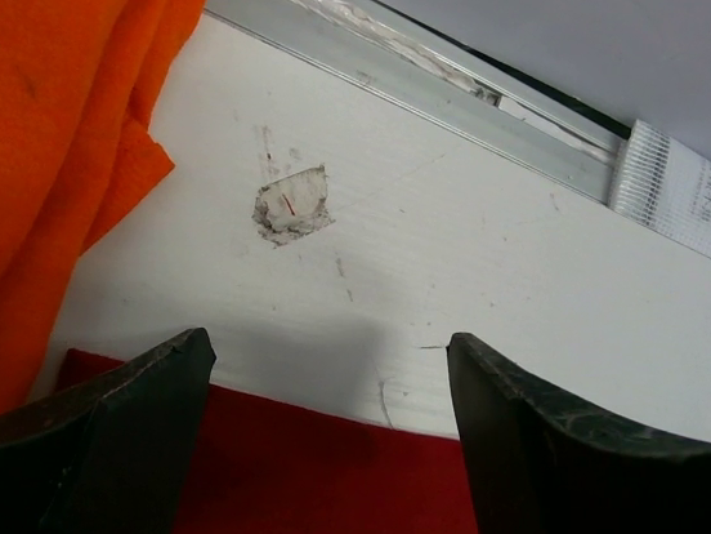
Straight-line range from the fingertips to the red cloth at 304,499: 52 mm.
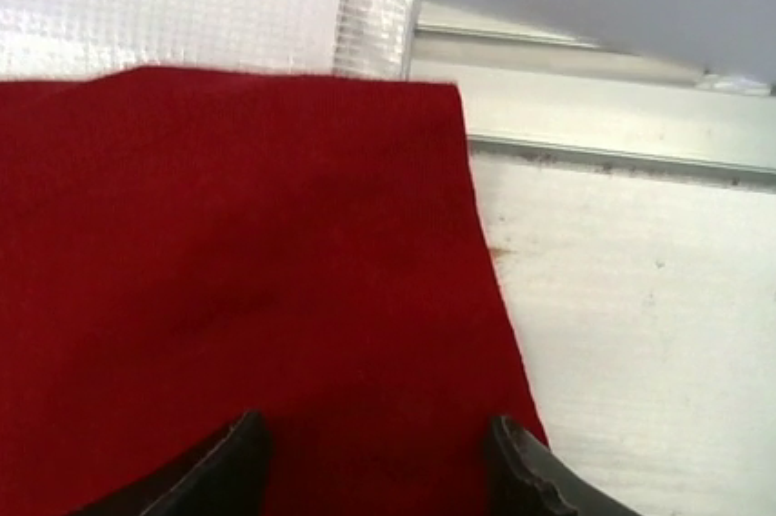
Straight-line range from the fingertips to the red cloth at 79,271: 74 mm.
